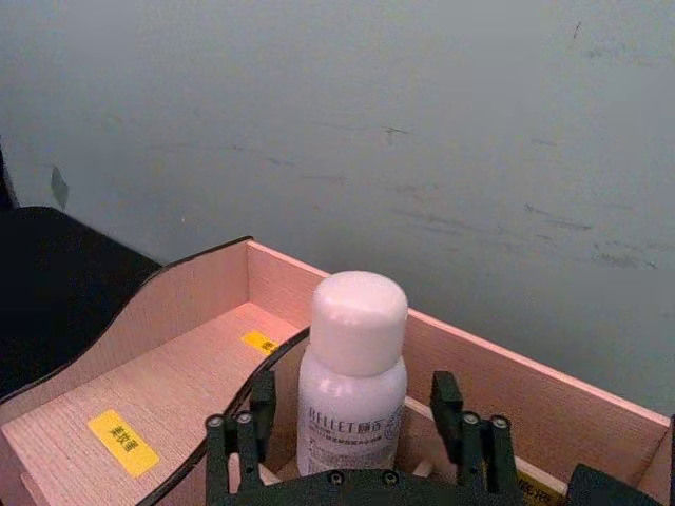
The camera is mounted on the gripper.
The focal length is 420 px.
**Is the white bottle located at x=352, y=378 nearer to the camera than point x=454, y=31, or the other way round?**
the white bottle located at x=352, y=378

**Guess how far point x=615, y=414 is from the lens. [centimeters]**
approximately 18.3 centimeters

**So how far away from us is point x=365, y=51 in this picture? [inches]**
approximately 11.6 inches

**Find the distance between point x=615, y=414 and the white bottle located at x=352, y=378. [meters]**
approximately 0.126 meters

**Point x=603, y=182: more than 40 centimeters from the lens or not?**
no

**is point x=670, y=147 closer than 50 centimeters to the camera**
yes

